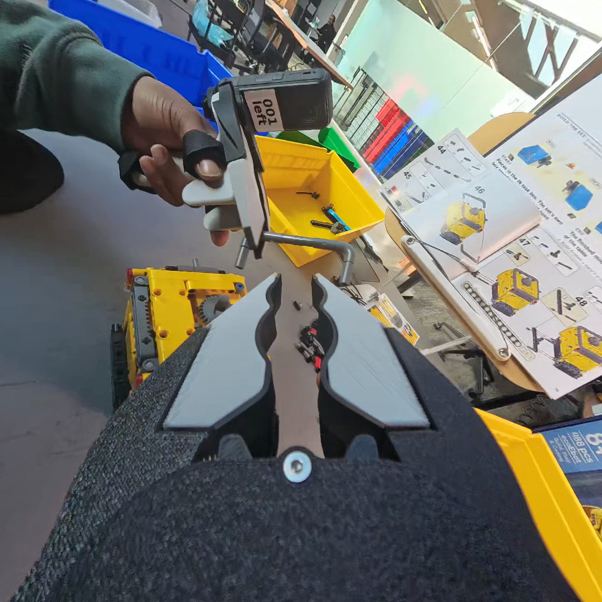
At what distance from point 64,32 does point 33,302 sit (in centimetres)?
21.2

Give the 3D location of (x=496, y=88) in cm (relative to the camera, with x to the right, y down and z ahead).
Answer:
(246.4, -266.0, 323.4)

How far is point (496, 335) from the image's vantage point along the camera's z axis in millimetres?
333

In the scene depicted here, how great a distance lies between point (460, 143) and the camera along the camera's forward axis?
14.34 inches

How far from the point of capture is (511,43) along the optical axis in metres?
3.19

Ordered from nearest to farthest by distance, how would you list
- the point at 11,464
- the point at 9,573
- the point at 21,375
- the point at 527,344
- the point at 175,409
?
the point at 175,409
the point at 9,573
the point at 11,464
the point at 21,375
the point at 527,344

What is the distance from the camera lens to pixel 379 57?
173.89 inches

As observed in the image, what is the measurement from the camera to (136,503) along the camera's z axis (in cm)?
4.6

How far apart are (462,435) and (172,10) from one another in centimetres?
471.6

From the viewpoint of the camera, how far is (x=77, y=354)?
8.45 inches

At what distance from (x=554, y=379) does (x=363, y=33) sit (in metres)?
6.58

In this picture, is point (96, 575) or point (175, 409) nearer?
point (96, 575)

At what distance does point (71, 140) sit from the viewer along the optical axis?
1.098ft

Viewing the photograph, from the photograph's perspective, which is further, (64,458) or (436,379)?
(64,458)

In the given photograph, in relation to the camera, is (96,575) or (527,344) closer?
(96,575)

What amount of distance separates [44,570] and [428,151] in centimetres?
48.6

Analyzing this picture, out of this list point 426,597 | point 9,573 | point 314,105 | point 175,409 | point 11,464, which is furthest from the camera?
point 314,105

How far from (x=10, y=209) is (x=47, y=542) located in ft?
0.92

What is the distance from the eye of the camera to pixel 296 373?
333 millimetres

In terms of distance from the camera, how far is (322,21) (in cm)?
483.7

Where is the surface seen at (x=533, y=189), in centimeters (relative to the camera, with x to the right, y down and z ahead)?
(30.7, -14.6, 33.8)

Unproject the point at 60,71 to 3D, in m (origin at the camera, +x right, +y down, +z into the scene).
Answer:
(-0.187, -0.177, 0.198)

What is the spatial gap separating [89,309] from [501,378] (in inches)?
123.27
